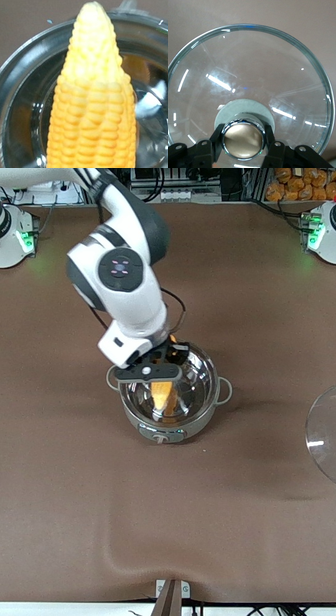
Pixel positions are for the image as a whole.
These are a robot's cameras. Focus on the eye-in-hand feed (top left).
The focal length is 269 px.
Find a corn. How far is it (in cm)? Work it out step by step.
Pixel: (92, 133)
Opposite edges: (48, 133), (136, 133)
Size in the image = 136 − 48 = 88 px
Real size ≈ 4.2 cm
Distance = focal length × real size / size in the image = 269 × 4.2 / 88 = 12.8 cm
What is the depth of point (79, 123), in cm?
12.0
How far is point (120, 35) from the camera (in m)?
0.225
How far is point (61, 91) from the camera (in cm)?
12.3
